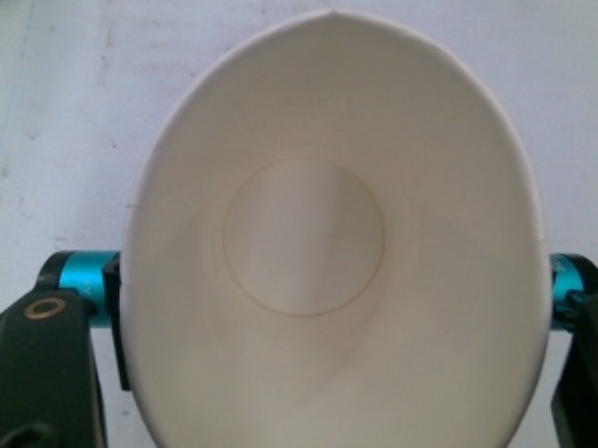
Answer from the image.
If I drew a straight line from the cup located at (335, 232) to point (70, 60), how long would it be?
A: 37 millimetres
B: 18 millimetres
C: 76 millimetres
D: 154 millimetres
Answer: D
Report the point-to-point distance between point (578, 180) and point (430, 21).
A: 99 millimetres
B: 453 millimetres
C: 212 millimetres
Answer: A
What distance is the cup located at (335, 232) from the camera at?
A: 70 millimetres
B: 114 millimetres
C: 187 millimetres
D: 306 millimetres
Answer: B
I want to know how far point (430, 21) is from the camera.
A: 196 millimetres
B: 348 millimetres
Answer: A
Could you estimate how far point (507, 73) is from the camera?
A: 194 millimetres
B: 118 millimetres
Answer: A
